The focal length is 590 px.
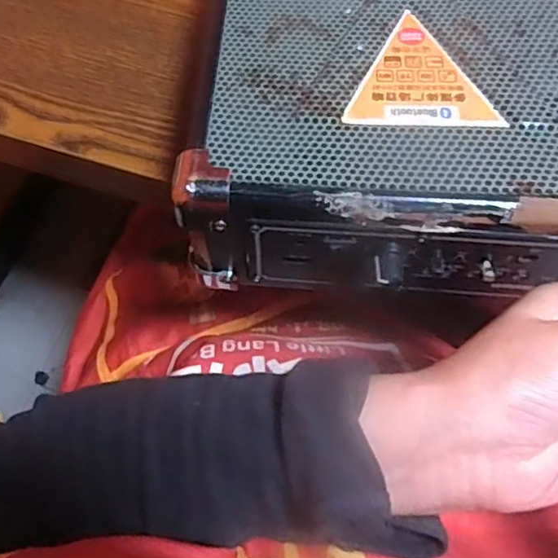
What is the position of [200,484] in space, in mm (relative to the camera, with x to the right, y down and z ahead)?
(-33, 79, 250)

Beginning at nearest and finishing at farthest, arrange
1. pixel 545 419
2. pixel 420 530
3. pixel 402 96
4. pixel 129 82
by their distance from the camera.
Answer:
1. pixel 545 419
2. pixel 420 530
3. pixel 402 96
4. pixel 129 82

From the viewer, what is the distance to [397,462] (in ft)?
0.780

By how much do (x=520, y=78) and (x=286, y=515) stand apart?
0.214 metres

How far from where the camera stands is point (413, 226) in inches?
10.14

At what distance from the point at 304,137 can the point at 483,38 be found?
0.353 feet

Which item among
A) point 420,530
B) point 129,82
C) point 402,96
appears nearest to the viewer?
point 420,530

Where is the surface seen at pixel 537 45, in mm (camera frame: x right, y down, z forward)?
(124, -114, 285)

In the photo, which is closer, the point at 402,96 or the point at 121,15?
the point at 402,96

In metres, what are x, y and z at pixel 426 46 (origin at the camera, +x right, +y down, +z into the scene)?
(0.073, -0.116, 0.286)

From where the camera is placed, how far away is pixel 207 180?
0.805 feet

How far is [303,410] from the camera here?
23.9 cm

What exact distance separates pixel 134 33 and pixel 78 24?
4.5cm

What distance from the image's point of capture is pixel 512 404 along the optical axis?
22.4 cm

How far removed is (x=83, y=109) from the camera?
0.379 m

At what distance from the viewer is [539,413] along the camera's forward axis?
8.78 inches

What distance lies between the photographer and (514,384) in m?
0.224

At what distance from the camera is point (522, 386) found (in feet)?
0.734

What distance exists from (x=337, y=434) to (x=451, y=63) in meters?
0.177

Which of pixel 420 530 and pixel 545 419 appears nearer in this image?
pixel 545 419

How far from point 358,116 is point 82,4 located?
10.98 inches

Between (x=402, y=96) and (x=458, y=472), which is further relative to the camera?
(x=402, y=96)

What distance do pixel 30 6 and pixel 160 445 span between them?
35.4 centimetres
